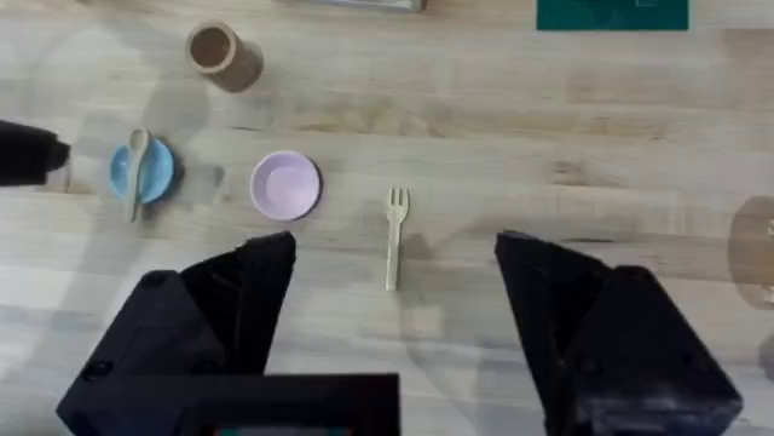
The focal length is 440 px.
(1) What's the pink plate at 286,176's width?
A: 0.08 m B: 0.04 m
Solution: A
